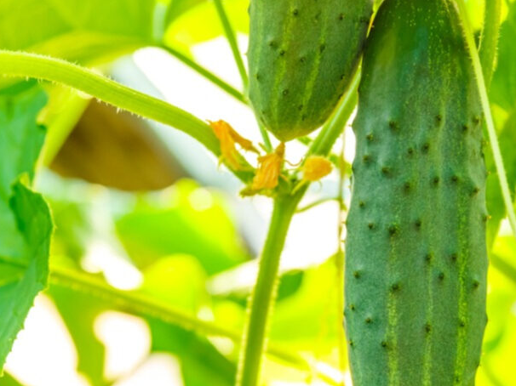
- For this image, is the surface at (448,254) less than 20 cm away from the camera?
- nope
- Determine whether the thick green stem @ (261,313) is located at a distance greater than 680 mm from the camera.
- nope
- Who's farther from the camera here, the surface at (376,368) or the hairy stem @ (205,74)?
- the hairy stem @ (205,74)
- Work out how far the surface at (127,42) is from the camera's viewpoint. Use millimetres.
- approx. 510 mm
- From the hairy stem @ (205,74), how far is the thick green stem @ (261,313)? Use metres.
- approx. 0.112 m
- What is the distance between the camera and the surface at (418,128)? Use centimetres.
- approx. 35.8 cm
